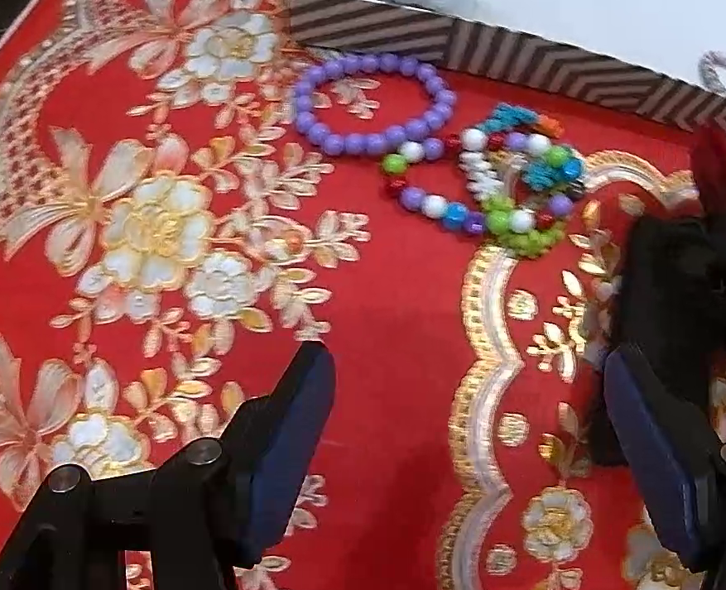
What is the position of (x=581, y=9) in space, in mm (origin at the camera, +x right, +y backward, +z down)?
(124, -247, -168)

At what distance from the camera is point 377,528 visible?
17.3 centimetres

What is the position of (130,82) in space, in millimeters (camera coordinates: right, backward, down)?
(-122, -224, -100)

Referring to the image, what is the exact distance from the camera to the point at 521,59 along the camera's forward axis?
8.12 inches

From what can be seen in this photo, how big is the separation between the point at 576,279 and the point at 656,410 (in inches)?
4.92

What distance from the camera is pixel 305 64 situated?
228 millimetres

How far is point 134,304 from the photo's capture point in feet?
0.636

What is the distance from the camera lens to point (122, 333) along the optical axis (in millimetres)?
190

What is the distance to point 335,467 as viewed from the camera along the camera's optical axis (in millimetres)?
179

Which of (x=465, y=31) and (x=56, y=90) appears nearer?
(x=465, y=31)

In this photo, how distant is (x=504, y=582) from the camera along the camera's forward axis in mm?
166

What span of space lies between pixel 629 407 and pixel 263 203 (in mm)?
160

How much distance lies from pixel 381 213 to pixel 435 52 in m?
0.082

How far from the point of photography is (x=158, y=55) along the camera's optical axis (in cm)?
22.9

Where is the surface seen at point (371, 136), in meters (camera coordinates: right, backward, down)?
(0.002, -0.203, -0.064)

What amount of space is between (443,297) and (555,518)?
98mm

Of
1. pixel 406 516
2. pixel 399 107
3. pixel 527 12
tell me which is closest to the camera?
pixel 406 516

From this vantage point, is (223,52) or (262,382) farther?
(223,52)

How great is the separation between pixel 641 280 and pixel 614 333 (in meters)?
0.024

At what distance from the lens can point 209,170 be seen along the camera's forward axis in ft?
0.690

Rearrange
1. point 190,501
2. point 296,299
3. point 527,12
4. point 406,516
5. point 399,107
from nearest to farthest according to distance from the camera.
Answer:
point 190,501
point 406,516
point 296,299
point 399,107
point 527,12

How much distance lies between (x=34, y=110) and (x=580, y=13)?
31.4 centimetres

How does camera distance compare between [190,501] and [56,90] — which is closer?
[190,501]
